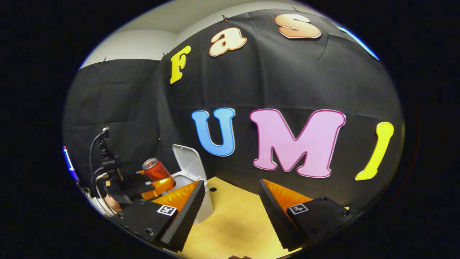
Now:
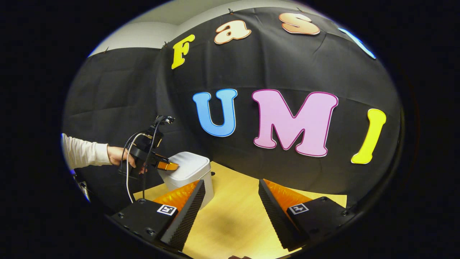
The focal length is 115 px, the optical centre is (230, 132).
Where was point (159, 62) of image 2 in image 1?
[158, 75]
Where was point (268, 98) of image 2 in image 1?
[267, 119]
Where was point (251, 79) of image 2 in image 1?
[249, 97]
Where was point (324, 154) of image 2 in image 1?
[327, 175]
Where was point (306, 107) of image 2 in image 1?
[309, 128]
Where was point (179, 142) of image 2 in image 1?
hidden
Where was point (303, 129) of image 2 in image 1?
[305, 152]
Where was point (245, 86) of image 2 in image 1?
[243, 104]
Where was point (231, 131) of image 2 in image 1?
[230, 151]
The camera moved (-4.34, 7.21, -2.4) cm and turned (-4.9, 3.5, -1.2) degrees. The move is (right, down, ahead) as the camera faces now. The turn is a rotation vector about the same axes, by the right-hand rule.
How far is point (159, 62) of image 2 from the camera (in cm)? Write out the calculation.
In image 1: (158, 75)
Lens distortion: too large to triangulate
Depth by eye ≈ 80.6 cm
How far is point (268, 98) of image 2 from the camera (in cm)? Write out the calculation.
In image 1: (267, 119)
Lens distortion: too large to triangulate
Depth by eye ≈ 46.4 cm
